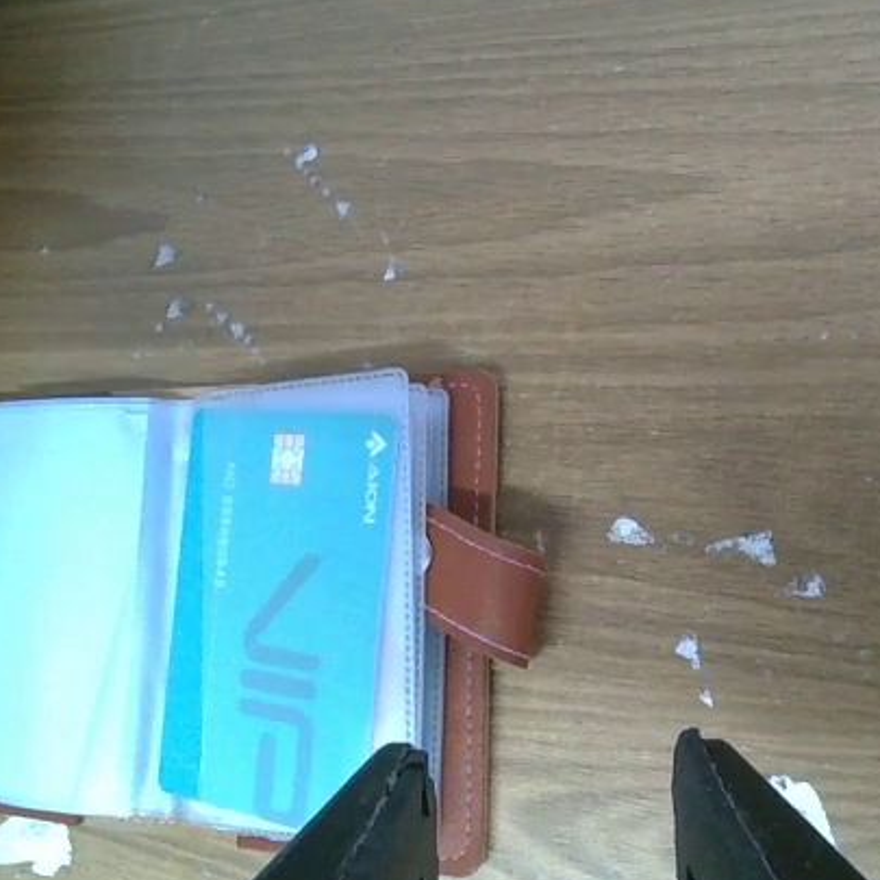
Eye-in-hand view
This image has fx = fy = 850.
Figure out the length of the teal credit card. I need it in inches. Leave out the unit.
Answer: 3.3
